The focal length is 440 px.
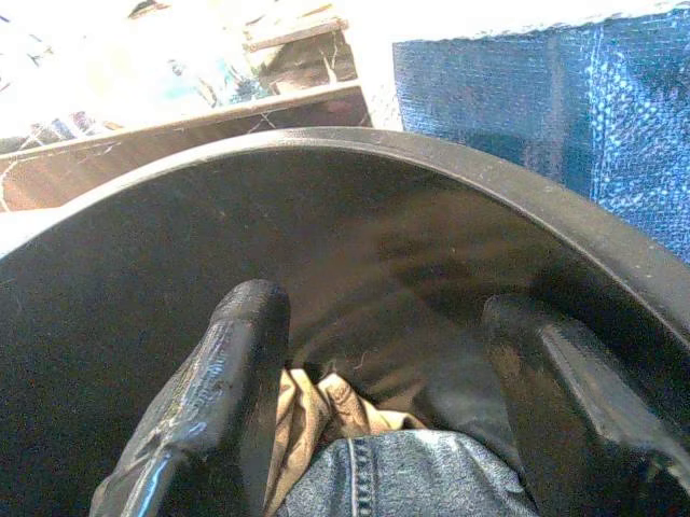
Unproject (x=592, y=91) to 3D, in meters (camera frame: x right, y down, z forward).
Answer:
(0.095, -0.064, 0.170)

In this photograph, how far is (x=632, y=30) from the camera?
0.481 feet

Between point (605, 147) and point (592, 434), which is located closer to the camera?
point (592, 434)

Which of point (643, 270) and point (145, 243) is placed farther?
point (145, 243)

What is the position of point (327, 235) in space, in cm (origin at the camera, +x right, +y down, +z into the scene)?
(-0.9, -0.8, 17.2)

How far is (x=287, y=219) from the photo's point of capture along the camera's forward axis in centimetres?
17.1

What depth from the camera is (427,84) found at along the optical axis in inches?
9.12

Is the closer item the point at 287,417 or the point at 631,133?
the point at 631,133

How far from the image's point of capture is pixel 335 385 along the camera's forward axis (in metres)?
0.298

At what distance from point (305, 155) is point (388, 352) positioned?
0.469ft

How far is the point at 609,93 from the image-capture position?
0.167m

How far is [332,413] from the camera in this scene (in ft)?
0.967

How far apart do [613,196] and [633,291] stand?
151 mm

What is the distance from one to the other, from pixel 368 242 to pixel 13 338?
16.6cm

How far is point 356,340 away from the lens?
0.819ft

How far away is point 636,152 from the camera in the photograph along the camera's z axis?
178 millimetres

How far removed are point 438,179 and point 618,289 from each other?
4.8cm

